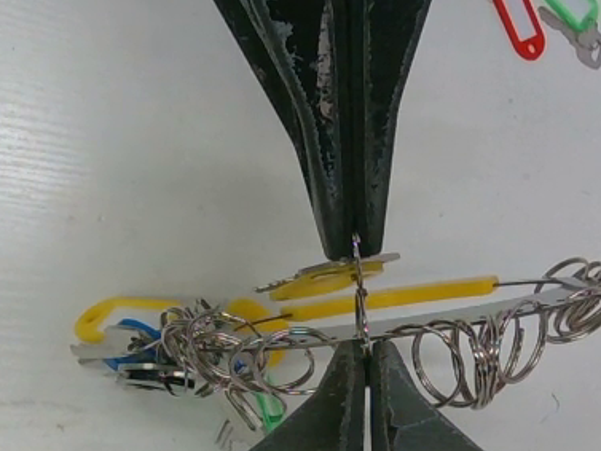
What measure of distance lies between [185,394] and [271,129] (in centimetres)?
12.2

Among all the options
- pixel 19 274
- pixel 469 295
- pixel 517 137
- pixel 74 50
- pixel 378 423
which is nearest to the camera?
pixel 378 423

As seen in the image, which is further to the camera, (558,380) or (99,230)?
(558,380)

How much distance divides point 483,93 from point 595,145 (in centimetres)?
8.2

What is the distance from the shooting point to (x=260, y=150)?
0.938 feet

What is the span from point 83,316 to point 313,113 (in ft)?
0.55

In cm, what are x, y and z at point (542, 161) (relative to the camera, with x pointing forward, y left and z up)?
(34.0, -13.6, 3.6)

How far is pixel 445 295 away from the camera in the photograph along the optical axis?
296mm

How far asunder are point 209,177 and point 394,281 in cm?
9.8

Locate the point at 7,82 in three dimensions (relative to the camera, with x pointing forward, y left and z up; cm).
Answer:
(25.7, 11.1, 5.4)

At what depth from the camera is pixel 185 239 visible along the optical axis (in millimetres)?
268

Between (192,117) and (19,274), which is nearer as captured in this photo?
(19,274)

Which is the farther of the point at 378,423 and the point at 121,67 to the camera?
the point at 121,67

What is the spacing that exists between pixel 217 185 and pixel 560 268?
0.629 ft

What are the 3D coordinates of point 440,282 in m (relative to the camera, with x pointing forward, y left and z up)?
(0.299, -0.069, -0.028)

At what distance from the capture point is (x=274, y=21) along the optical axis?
0.350 ft

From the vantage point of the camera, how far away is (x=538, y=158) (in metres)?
0.34

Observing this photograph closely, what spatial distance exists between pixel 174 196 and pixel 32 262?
2.33 inches

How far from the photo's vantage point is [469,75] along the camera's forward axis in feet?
1.09

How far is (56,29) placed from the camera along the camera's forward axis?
267mm

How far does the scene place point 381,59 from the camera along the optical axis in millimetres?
112

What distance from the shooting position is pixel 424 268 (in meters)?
0.30

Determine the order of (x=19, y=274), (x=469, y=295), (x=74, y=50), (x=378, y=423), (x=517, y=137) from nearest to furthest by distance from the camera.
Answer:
(x=378, y=423) < (x=19, y=274) < (x=74, y=50) < (x=469, y=295) < (x=517, y=137)
